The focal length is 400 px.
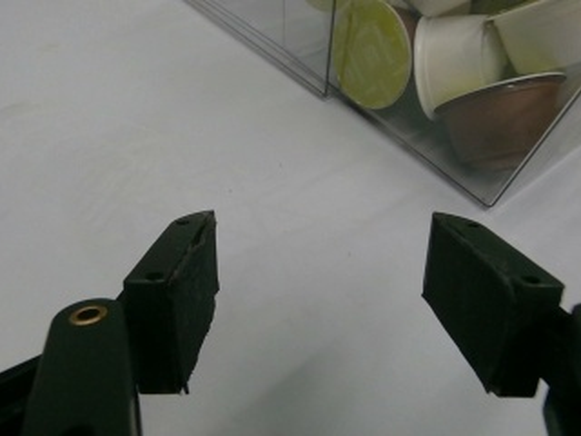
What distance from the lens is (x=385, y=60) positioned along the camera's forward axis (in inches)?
9.23

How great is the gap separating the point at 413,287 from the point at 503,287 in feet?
0.44

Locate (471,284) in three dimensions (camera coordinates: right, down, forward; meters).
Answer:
(0.038, 0.014, 0.084)

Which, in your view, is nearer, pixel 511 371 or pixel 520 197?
pixel 511 371

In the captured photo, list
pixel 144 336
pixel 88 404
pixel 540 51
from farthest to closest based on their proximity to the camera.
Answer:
pixel 540 51 > pixel 144 336 > pixel 88 404

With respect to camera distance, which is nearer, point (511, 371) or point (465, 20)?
point (511, 371)

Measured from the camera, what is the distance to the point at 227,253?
0.20 meters

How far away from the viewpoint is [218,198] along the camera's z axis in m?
0.23

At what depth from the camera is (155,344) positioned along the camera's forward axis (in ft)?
0.24

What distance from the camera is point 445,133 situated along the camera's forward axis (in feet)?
0.76

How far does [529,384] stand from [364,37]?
21.5cm

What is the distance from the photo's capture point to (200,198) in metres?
0.23

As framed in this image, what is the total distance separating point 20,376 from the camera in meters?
0.06

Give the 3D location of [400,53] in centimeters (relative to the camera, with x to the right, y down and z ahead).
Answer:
(6.3, -9.4, 22.5)

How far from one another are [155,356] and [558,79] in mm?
199

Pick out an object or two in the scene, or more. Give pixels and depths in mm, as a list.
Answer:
- brown capsule [502, 113]: 201 mm
- green lid [371, 49]: 239 mm

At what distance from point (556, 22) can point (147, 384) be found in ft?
0.67

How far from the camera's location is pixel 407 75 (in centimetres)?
22.8
